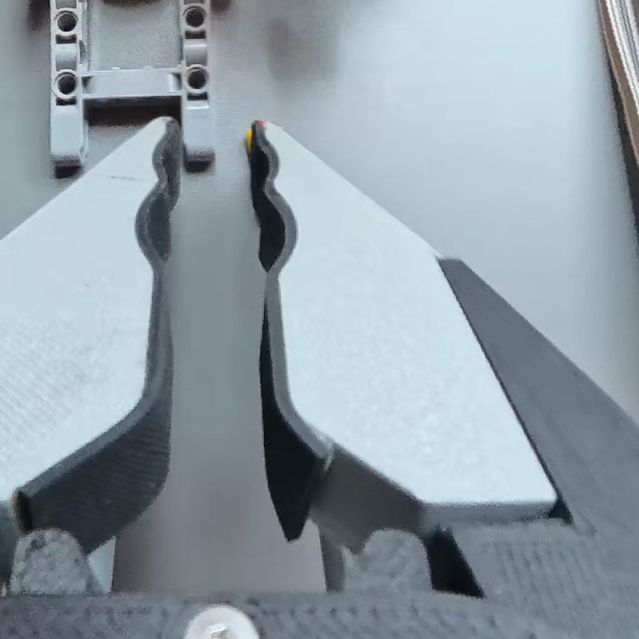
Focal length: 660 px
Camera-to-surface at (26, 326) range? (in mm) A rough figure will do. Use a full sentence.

From the lens, the surface at (26, 326) is about 80 millimeters away.

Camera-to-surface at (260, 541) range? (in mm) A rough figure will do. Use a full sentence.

From the lens, the surface at (260, 541) is about 154 millimeters away.

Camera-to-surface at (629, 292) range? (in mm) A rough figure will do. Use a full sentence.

From the lens, the surface at (629, 292) is about 172 millimeters away.

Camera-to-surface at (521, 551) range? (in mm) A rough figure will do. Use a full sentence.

From the lens, the surface at (521, 551) is about 69 millimeters away.

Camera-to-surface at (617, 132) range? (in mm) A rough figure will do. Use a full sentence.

From the lens, the surface at (617, 132) is about 177 millimeters away.

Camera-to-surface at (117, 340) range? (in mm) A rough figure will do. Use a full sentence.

From the lens, the surface at (117, 340) is about 80 millimeters away.

